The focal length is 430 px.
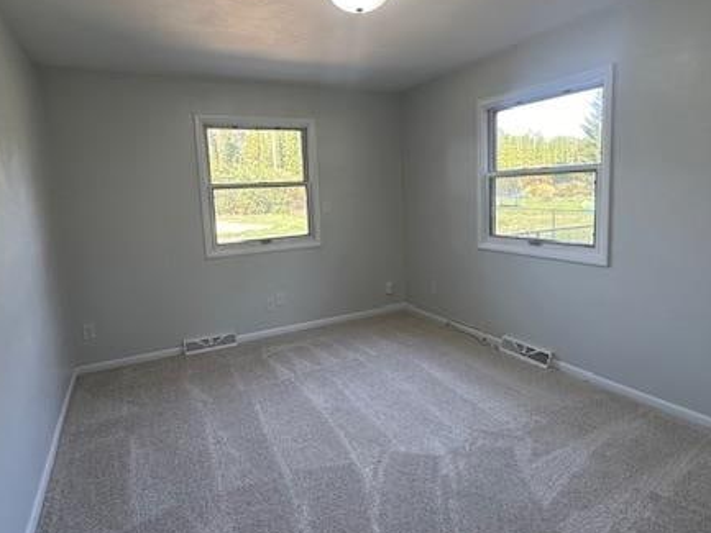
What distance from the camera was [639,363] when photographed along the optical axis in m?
2.67

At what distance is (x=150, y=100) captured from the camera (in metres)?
3.32

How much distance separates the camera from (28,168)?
2451 mm

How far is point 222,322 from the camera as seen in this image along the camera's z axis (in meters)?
3.83

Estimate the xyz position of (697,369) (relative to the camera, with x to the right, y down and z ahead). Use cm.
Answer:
(184, 55, 241)

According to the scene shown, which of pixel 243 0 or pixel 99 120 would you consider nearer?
pixel 243 0

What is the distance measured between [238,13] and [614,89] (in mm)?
2217

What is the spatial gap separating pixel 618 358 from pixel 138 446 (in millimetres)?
2871

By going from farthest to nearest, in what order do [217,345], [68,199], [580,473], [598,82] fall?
[217,345] > [68,199] > [598,82] > [580,473]

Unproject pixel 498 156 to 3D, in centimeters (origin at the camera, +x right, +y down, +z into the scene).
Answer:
(117, -91, 351)

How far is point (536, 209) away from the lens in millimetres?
3248

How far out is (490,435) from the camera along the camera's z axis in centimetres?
241

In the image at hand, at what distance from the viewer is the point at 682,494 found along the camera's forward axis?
76.2 inches

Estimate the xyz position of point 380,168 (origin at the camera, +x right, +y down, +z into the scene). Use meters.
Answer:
(0.25, -1.02, 4.38)

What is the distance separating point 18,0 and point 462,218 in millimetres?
3299

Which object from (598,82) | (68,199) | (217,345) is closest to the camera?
(598,82)

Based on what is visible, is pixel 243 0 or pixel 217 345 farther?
pixel 217 345

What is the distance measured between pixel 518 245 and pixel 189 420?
263 cm

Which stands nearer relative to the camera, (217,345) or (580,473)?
(580,473)

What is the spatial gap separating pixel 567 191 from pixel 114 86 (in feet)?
11.2

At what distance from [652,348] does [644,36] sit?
177cm

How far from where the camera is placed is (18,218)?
7.01 ft

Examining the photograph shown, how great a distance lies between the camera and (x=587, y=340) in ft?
9.64
